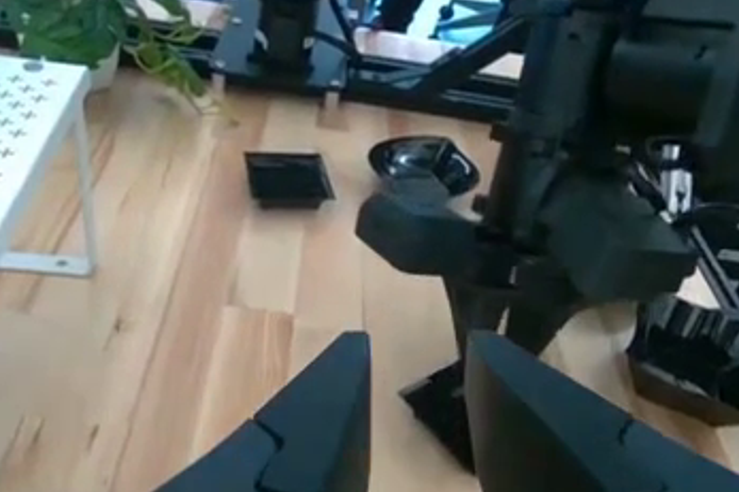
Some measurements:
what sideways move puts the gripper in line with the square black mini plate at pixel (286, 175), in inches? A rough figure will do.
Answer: Lining my fingers up with the square black mini plate at pixel (286, 175) takes a sideways move of 3 inches left.
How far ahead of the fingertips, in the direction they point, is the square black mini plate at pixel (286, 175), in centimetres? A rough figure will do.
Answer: The fingertips would draw level with the square black mini plate at pixel (286, 175) after a forward move of 43 centimetres.
